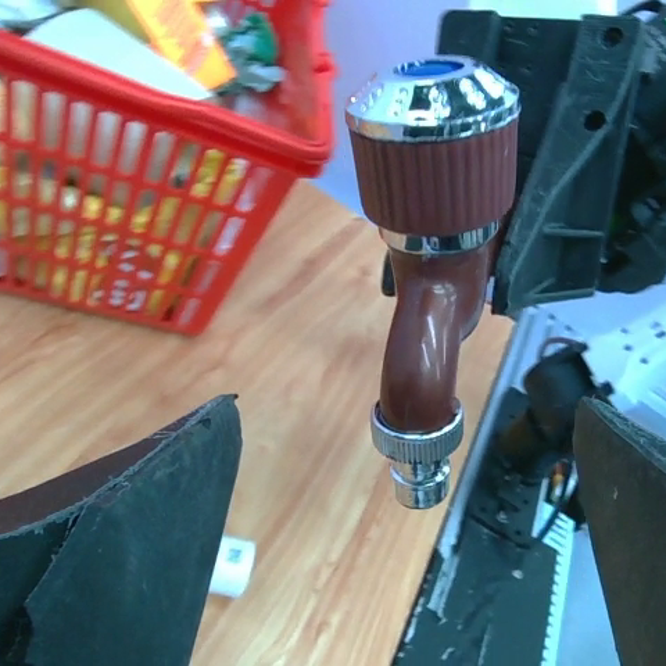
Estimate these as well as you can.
How far is the fingertip position from the white cylinder @ (235, 554)?
30.2 cm
What left-right shift would put the TCP in line with the brown tap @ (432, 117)?
0.5 cm right
Distance the end effector must still advance to come level with the brown tap?
2.6 cm
